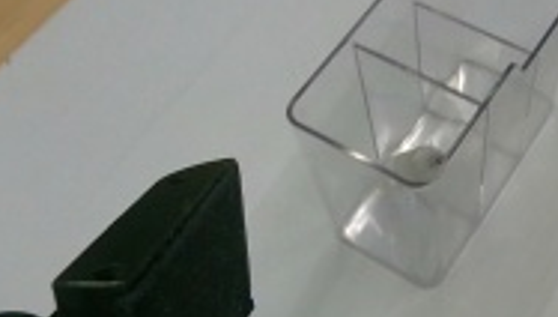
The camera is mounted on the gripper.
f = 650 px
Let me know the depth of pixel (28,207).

About 37.9 centimeters

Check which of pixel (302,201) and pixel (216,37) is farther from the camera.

Pixel (216,37)

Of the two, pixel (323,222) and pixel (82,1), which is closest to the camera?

Pixel (323,222)

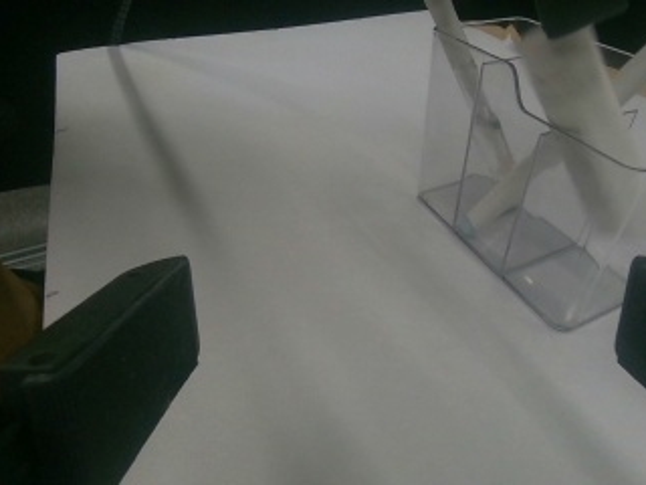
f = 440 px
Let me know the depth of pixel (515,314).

About 20.1 centimeters

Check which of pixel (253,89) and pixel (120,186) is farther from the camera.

Pixel (253,89)

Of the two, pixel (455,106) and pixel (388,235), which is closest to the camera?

Pixel (455,106)

